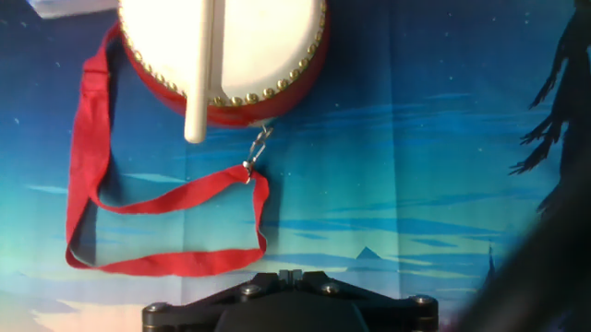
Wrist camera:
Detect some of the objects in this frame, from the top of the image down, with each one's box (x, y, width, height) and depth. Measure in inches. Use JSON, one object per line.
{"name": "wooden drumstick", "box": [185, 0, 29, 144], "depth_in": 12.0}
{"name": "red drum", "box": [118, 0, 211, 127], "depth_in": 12.7}
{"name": "white object", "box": [119, 0, 203, 98], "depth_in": 12.7}
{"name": "red strap", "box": [66, 24, 203, 253], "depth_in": 16.2}

